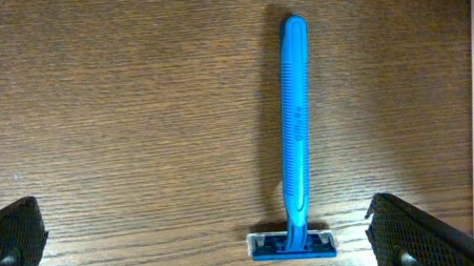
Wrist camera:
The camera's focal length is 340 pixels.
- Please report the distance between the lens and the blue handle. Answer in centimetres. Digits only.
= 14.3
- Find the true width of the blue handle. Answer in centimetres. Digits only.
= 1.1
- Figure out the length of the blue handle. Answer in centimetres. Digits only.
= 10.7
